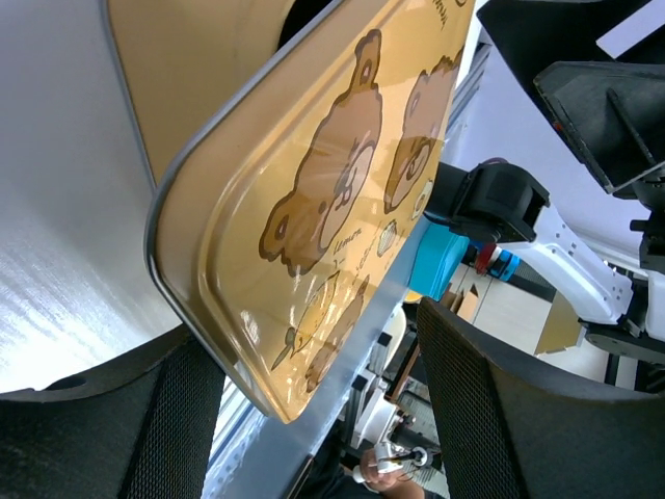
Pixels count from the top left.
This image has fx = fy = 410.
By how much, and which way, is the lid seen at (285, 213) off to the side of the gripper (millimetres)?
left 8
